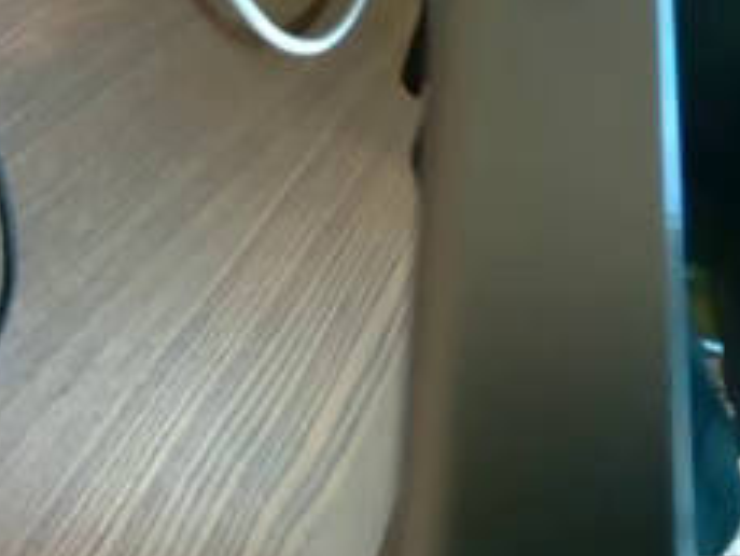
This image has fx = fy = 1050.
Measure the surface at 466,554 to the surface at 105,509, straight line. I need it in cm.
35.1
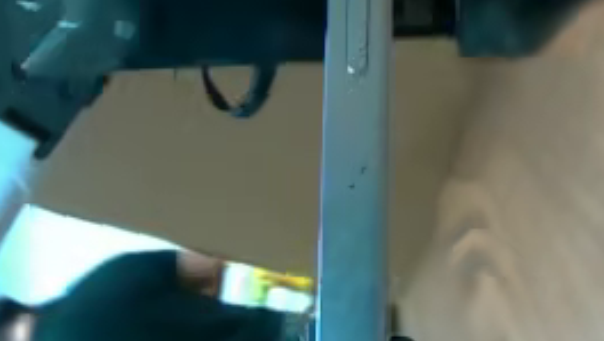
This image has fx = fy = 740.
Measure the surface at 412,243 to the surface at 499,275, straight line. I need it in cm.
29.2
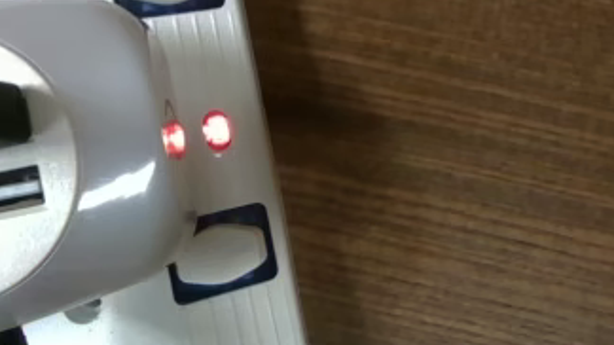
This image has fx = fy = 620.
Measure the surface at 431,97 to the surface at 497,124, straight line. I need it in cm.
1.7
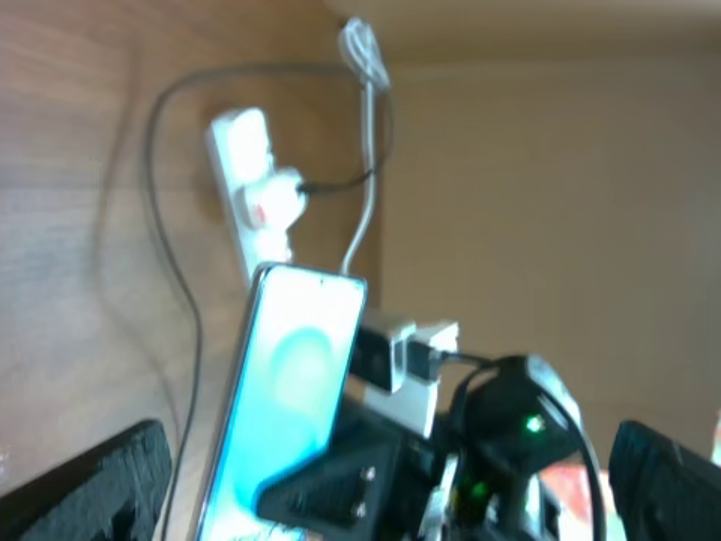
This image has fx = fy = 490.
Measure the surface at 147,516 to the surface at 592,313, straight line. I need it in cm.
90.1
